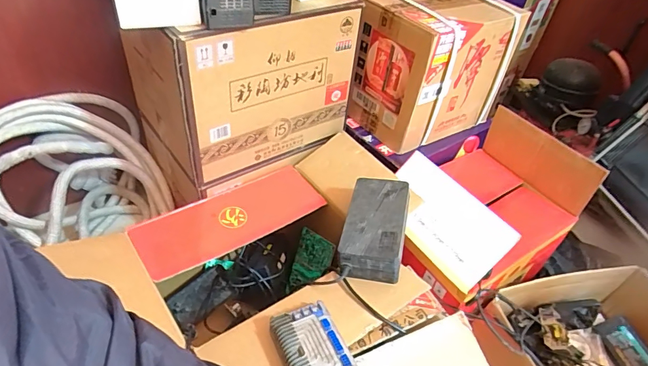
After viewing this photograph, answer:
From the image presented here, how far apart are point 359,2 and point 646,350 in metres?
0.949

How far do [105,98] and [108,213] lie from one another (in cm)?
30.8

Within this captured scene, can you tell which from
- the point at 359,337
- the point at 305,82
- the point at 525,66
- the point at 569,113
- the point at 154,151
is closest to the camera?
the point at 359,337

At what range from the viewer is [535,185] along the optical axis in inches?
37.15

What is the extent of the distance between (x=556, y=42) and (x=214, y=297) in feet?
4.685

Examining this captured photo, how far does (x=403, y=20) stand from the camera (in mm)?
793

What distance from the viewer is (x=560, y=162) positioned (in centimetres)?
88.3

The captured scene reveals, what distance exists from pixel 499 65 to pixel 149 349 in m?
0.930

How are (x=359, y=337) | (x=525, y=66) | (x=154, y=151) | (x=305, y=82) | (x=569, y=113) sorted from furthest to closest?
(x=525, y=66), (x=569, y=113), (x=154, y=151), (x=305, y=82), (x=359, y=337)

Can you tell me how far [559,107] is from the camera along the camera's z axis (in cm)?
130.6

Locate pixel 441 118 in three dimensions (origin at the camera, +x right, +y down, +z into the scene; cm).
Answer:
(27.1, -14.9, 94.9)

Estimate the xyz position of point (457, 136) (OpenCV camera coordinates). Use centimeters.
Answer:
(32.8, -11.4, 101.1)

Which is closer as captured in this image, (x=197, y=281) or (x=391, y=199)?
(x=391, y=199)

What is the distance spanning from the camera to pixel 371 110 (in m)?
0.957

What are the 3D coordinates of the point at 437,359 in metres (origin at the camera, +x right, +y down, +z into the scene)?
(0.172, 0.267, 0.623)

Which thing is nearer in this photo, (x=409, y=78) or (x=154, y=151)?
(x=409, y=78)

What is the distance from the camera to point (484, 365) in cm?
62.0

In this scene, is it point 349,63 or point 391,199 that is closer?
point 391,199

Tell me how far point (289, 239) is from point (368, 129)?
1.061ft

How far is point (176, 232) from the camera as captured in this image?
0.782m

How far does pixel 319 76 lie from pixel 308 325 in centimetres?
49.3

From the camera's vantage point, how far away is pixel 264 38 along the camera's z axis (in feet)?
2.328

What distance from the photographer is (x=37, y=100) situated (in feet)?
2.970
